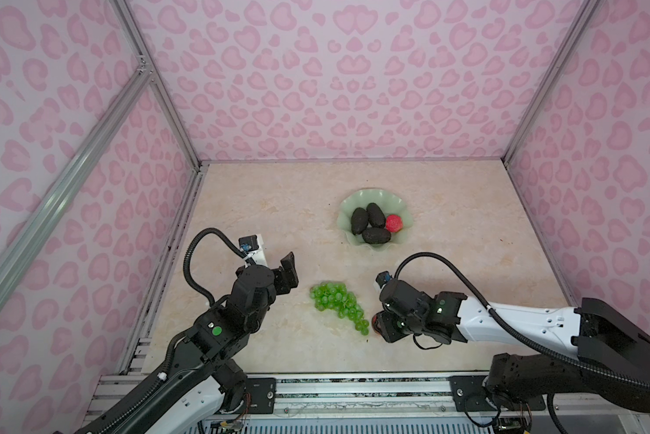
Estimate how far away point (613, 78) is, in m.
0.808
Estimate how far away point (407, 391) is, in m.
0.759
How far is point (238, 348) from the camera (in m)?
0.561
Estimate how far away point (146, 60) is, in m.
0.926
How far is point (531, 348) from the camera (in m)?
0.446
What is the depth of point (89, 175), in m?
0.701
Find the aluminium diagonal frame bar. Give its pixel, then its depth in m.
(6, 270), 0.529 m
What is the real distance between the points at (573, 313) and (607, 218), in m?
0.519
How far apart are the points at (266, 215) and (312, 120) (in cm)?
36.0
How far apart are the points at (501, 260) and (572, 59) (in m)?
0.606
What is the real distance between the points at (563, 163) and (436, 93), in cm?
43.4
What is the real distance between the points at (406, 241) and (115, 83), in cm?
91.0
